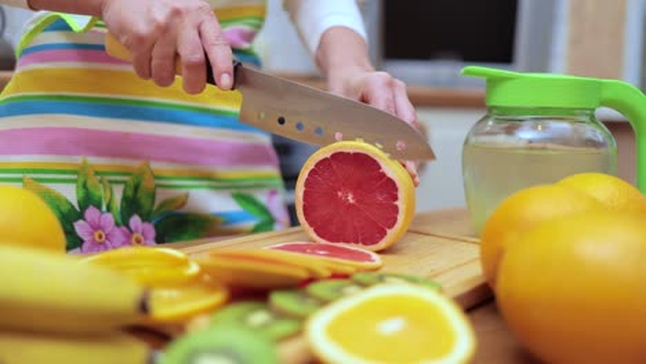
Depth to the green pitcher lid, please. (Unit: inches) Just the number.
=> 34.3
Measured from the camera, is the knife farther than the spot at pixel (606,229)? Yes or no?
=> yes
So which is further, the yellow fruit at (526,218) or the spot at pixel (26,152)?
=> spot at pixel (26,152)
